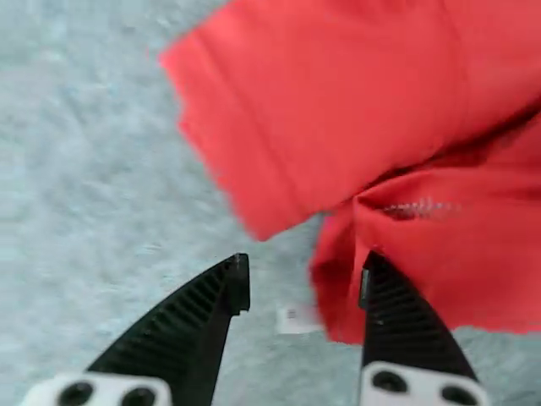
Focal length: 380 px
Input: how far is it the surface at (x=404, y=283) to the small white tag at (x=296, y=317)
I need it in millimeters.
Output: 89 millimetres
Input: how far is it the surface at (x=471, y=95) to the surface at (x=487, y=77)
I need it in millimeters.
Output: 7 millimetres
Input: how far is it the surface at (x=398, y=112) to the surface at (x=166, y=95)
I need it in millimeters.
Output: 91 millimetres
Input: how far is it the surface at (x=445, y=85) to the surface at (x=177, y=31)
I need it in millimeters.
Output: 101 millimetres
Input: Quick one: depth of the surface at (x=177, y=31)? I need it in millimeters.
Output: 152 millimetres
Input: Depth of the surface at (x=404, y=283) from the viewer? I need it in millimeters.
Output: 110 millimetres
